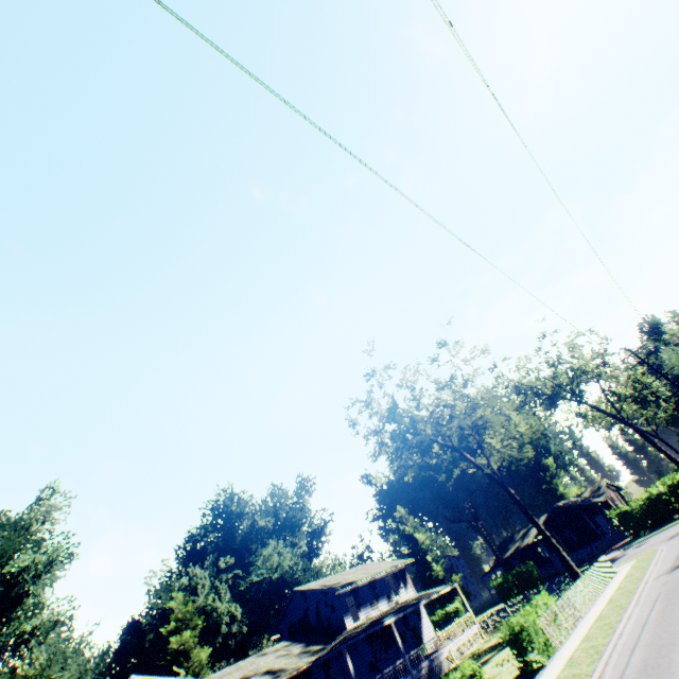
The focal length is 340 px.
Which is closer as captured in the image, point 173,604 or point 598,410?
point 173,604

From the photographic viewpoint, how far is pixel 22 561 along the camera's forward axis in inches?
1387

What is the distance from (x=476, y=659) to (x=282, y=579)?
28.7m

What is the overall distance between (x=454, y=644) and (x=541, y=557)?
112 ft

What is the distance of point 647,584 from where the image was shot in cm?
1880

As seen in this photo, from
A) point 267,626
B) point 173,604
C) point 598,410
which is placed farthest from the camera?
point 598,410

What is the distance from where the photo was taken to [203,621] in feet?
131

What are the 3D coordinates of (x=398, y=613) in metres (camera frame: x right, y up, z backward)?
(4.67, -21.74, -26.91)

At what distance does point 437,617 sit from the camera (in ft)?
166

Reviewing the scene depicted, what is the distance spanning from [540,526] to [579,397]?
30.3 m

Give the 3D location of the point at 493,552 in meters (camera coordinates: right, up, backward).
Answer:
(34.44, -47.46, -75.75)

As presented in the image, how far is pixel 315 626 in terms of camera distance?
31406 millimetres

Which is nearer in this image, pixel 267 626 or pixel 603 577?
pixel 603 577

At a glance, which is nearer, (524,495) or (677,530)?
(677,530)

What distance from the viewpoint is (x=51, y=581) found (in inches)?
1344

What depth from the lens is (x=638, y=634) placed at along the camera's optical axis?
13078 millimetres

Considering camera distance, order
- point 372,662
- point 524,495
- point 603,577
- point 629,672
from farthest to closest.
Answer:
point 524,495 → point 372,662 → point 603,577 → point 629,672

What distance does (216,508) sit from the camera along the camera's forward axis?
173ft

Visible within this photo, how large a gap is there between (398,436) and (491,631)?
1983 centimetres

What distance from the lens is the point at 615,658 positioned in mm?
12234

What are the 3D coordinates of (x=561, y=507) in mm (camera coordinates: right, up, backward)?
(31364, -23729, -47906)

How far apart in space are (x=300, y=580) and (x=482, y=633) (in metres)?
24.3

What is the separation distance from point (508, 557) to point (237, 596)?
42.8 meters
